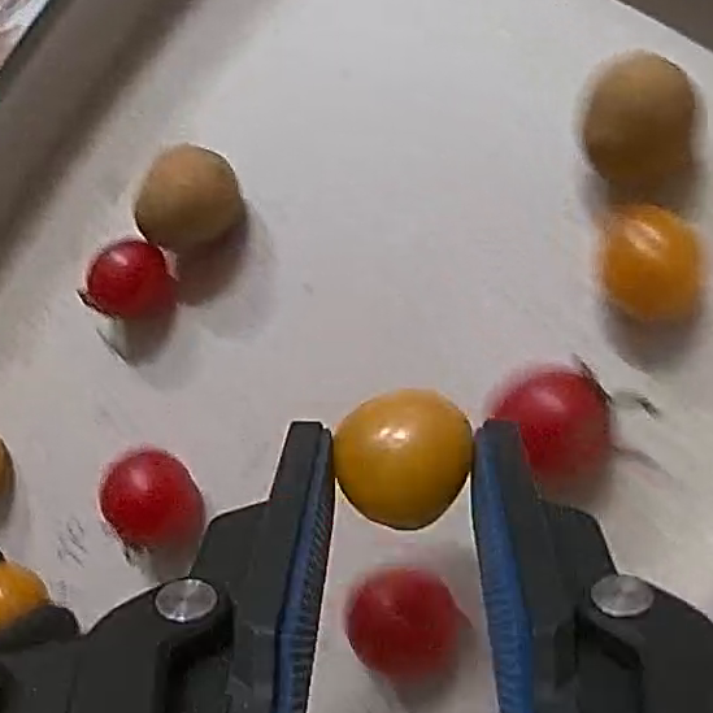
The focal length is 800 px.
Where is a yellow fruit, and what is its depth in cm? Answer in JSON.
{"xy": [403, 456], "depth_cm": 11.2}
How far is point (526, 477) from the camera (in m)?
0.10
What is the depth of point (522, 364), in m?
0.16
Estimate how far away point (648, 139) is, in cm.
14.7
